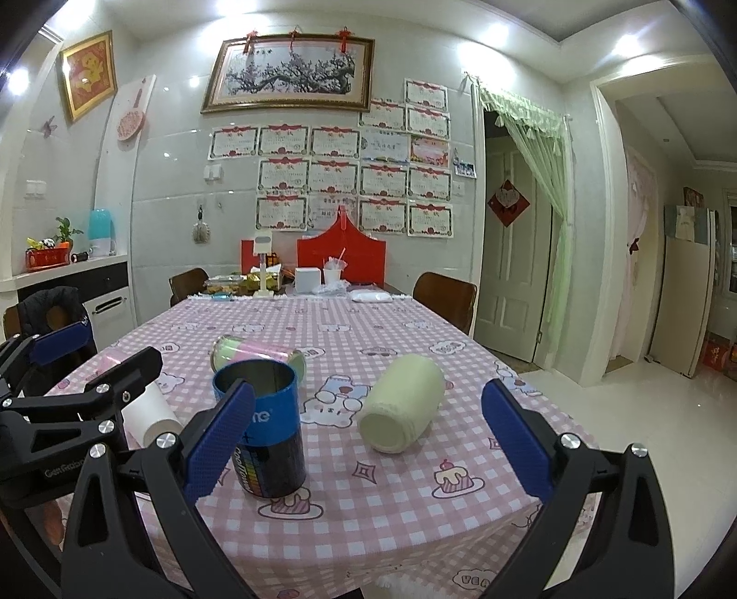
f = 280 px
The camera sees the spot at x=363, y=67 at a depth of 1235 millimeters.
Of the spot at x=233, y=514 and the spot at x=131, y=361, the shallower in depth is the spot at x=131, y=361.
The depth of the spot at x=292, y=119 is 1266 millimeters.
